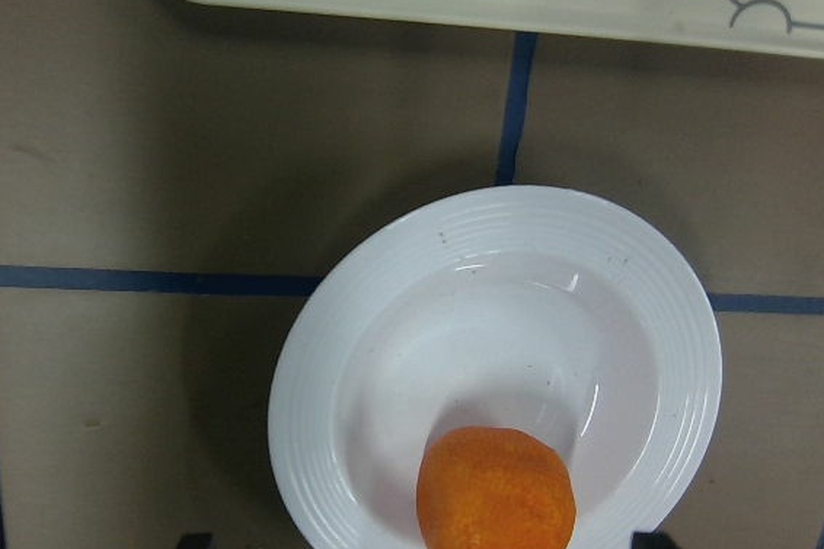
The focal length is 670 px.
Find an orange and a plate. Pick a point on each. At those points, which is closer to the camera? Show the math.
Orange: pixel (495, 498), depth ≈ 29.5 cm
Plate: pixel (537, 312), depth ≈ 32.9 cm
Compare the depths: 29.5 < 32.9
Answer: orange
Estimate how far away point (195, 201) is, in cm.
29.9
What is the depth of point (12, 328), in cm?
30.5
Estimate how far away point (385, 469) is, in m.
0.344
